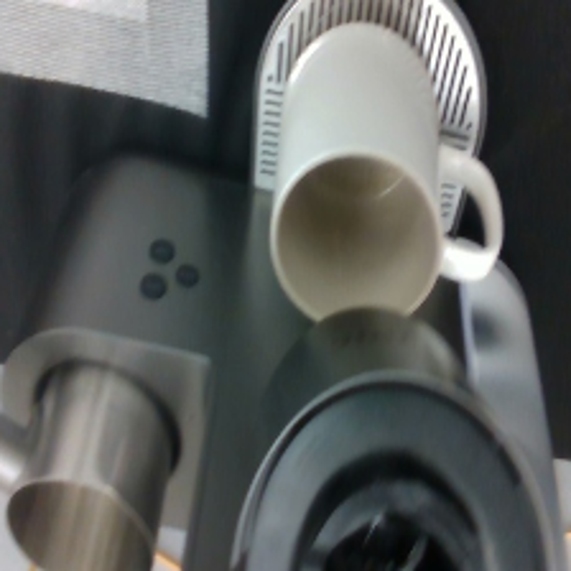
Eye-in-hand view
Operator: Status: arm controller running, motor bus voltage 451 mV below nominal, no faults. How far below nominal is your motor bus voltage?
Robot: My motor bus voltage is 451 mV below nominal.
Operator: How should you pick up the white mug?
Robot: Gently, by handle or sides
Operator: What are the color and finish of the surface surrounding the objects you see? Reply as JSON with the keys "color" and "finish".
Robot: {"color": "dark", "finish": "plain"}
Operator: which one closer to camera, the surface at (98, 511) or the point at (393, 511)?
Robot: The point at (393, 511).
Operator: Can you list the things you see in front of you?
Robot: I see a white mug, a slotted tray, a shiny metal cylinder, a grey panel with three dark dots, and a dark round part up close.
